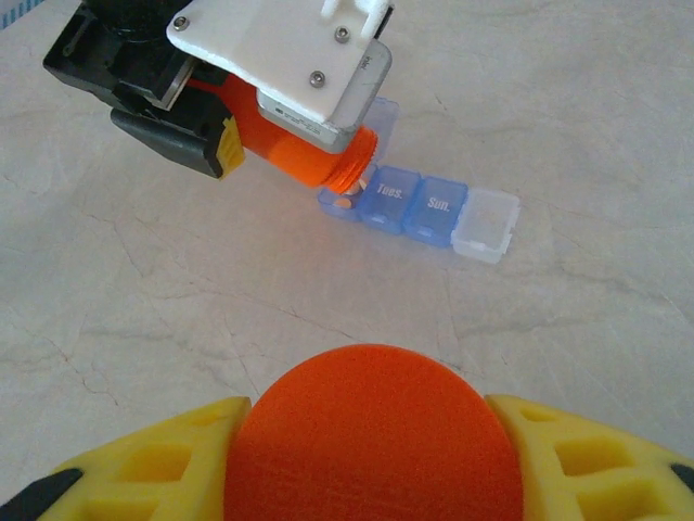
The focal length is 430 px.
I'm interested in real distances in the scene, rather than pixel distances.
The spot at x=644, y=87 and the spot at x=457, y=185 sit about 163 millimeters from each other.
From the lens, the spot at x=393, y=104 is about 309 millimeters away.
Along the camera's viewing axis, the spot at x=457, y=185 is 249 millimeters out.
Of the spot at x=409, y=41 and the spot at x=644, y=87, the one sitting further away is the spot at x=409, y=41.
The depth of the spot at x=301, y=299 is 256 millimeters.
